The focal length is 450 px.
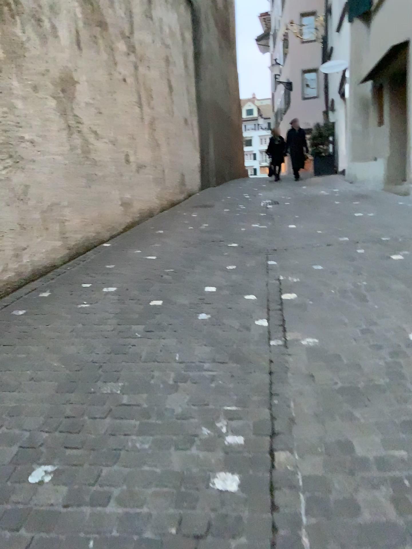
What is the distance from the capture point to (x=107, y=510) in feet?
5.02

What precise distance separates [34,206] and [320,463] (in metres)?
3.55

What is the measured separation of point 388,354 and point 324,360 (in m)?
0.35

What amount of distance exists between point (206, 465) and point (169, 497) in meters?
0.20

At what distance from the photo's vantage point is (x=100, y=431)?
1.97 m

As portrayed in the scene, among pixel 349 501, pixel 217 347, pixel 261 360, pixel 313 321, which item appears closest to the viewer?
pixel 349 501

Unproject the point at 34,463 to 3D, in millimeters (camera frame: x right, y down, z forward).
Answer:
(-671, 766, 1785)

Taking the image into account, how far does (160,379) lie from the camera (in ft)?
7.82

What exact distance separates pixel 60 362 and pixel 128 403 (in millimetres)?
660

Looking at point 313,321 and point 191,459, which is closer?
point 191,459

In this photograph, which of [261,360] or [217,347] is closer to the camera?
[261,360]

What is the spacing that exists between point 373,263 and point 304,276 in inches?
26.8

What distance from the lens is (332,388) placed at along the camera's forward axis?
2.20m

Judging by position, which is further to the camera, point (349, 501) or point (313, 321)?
point (313, 321)

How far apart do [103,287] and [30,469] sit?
2305mm

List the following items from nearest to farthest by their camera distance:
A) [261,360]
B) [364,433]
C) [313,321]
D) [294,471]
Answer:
1. [294,471]
2. [364,433]
3. [261,360]
4. [313,321]

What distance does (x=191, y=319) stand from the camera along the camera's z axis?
317 centimetres

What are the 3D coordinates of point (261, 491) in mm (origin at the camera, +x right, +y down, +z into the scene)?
(199, 783, 1595)

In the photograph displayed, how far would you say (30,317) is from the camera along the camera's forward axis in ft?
11.0

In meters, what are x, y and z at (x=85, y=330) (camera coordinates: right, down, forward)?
(-0.80, 0.42, 3.06)

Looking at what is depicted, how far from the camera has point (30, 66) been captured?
4316 mm

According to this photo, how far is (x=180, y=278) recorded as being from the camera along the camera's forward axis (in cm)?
408

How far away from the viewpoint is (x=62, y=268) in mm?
4684
